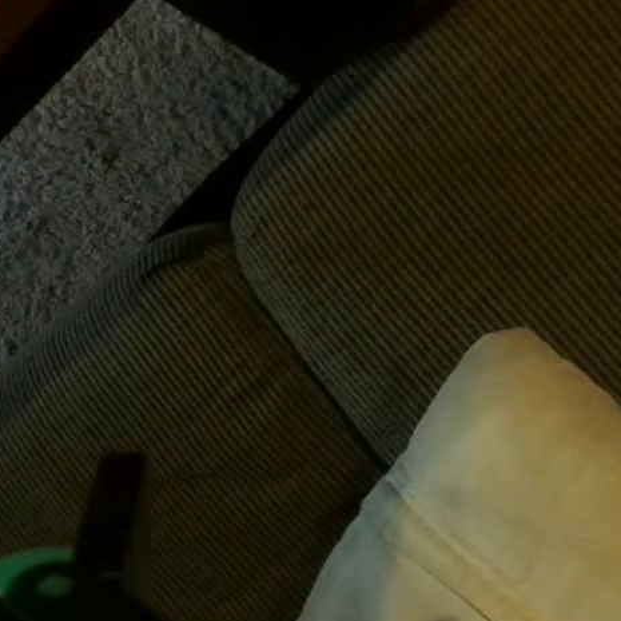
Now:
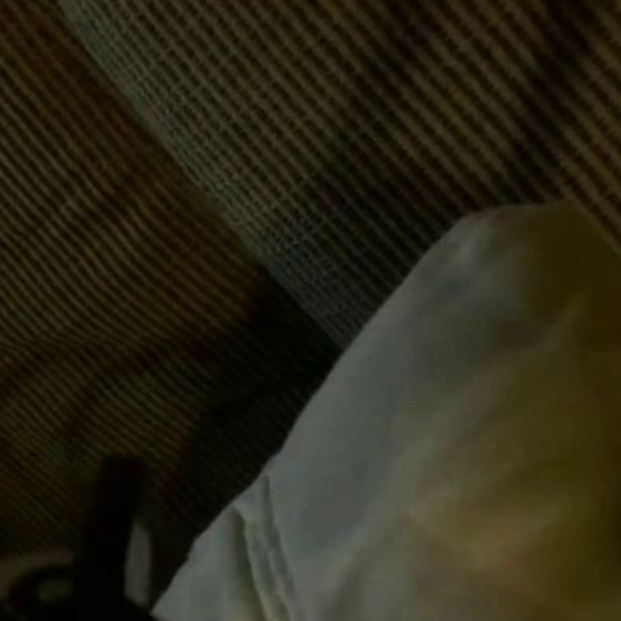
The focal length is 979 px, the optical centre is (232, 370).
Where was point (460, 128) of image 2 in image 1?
[475, 338]
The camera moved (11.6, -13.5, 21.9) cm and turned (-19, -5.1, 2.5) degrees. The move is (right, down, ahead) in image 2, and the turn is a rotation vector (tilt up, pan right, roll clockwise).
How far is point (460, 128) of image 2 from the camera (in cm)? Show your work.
Same point in image 1: (475, 338)
Lens distortion: small
Corrected for the turn = (475, 338) rotated by (19, 5.1, -2.5) degrees = (583, -23)
Disparity in y = -23 - 128 = -151 px
Pixels from centre = -23 - 370 = -393 px
Depth = (focal length × move down - pixels from centre × move ahead) / disparity = (979 × (-13.5) - (-393) × 21.9) / (-151) = (-13216.5 - (-8606.7)) / (-151) = -4609.8 / (-151) = 30.5 cm
